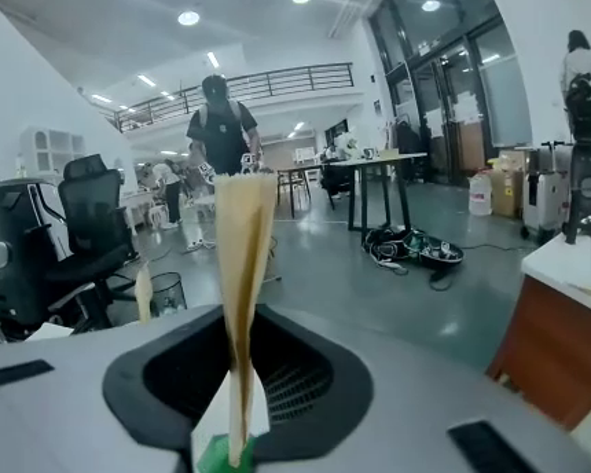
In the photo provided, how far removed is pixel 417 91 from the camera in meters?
3.73

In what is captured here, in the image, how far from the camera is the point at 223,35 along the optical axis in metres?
3.86

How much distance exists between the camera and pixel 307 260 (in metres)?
1.82

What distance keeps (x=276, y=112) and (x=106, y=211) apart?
220.33 inches

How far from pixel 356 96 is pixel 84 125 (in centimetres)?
692.1

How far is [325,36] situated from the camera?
473.9 centimetres

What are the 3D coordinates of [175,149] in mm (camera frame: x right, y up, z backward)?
(-3544, 2587, -5106)

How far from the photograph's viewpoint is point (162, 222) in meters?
3.53

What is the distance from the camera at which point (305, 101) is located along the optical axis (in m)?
5.35

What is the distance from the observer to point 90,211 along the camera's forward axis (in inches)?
40.76

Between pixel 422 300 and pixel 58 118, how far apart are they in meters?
4.40

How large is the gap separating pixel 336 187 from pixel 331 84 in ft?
12.66

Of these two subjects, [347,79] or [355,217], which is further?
[347,79]

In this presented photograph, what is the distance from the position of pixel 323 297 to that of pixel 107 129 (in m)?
4.62

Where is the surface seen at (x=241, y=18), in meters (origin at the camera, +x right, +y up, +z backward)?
(-1.078, 5.654, -3.501)

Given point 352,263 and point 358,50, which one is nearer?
point 352,263

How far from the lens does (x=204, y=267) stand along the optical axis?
1.85 meters

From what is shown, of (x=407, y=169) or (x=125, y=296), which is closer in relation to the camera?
(x=125, y=296)

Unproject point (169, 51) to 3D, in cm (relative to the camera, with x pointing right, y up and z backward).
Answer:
(-337.0, 531.1, -374.4)

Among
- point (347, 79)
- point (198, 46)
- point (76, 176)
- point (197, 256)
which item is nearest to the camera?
point (76, 176)

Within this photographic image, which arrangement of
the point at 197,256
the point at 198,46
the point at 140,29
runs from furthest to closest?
the point at 198,46 > the point at 140,29 > the point at 197,256

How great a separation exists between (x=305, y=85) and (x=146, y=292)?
6.67 m

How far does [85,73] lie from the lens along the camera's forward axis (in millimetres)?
2993
